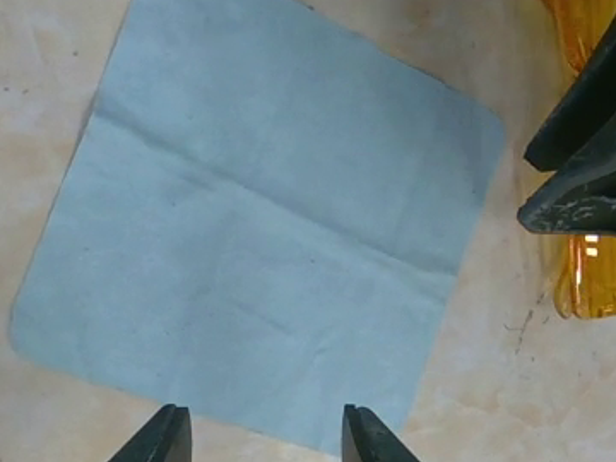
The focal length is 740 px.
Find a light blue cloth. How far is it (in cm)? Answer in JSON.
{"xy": [240, 283], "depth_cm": 24.1}
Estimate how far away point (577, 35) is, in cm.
25.7
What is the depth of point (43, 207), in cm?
21.8
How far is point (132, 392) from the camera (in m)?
0.23
